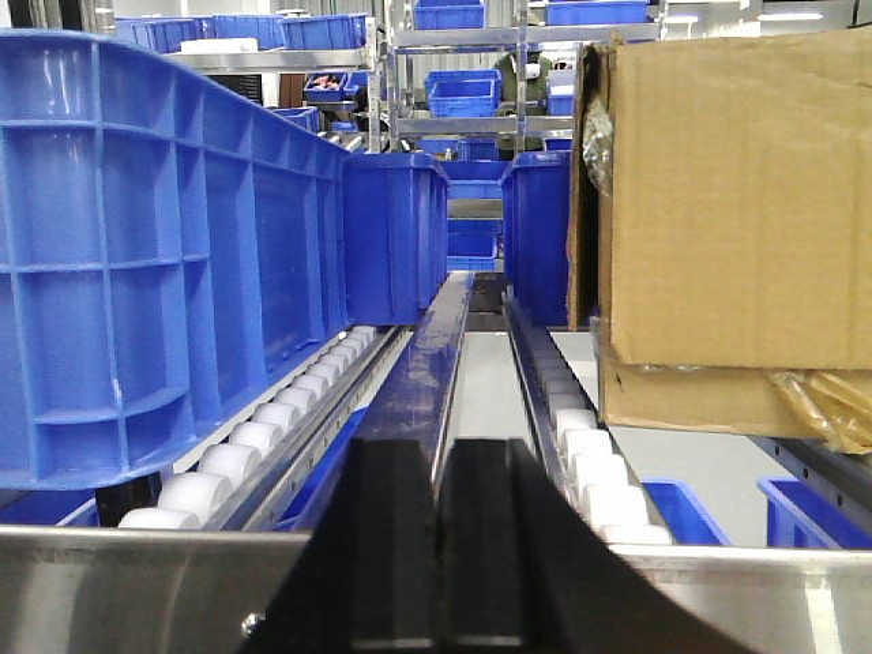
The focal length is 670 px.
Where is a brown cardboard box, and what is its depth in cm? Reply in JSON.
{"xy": [743, 217], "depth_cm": 31.4}
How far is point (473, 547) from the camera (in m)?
0.08
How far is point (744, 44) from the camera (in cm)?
31.0
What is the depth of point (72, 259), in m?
0.24
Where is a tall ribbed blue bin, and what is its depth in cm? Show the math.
Location: (149, 258)
Edge pixels: (174, 63), (174, 459)
Apparent size = 459 - 63 = 396 px
Real size ≈ 15.9 cm
Depth = focal length · real size / apparent size = 670 · 15.9 / 396 = 26.9 cm
